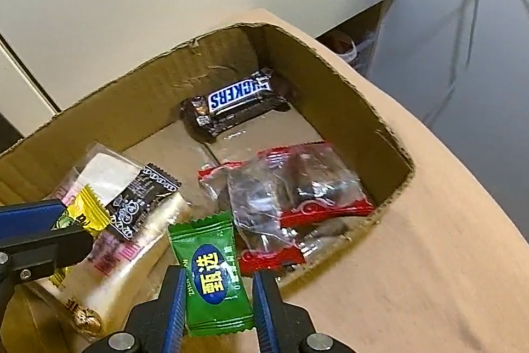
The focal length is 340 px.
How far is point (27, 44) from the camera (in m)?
0.228
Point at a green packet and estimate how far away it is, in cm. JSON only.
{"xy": [217, 304], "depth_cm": 11.8}
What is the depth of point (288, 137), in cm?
24.8
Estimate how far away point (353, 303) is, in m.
0.194
